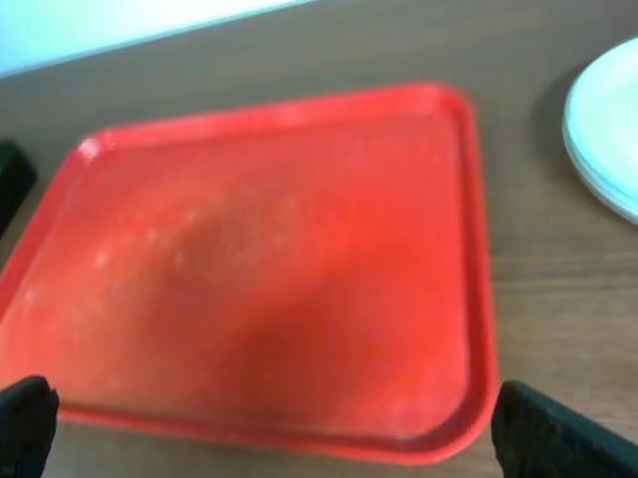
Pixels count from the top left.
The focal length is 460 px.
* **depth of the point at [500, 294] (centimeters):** 30
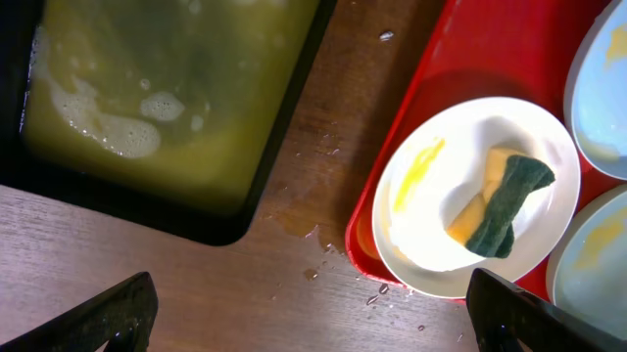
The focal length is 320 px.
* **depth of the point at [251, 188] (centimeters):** 26
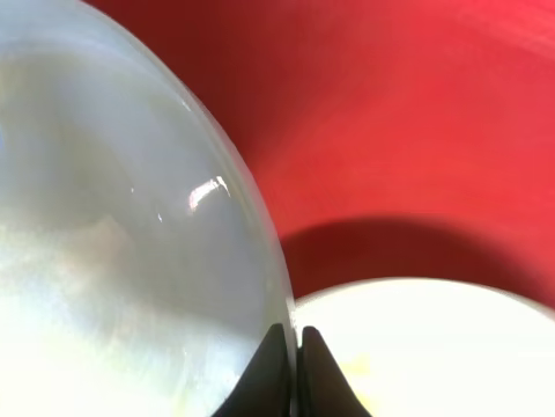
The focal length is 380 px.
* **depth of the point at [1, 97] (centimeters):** 13
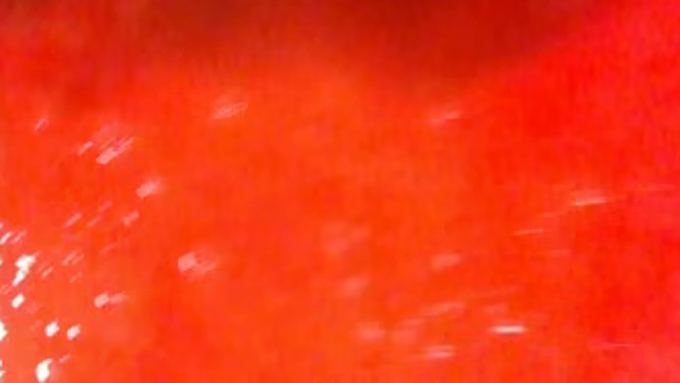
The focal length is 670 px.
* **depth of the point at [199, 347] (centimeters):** 20
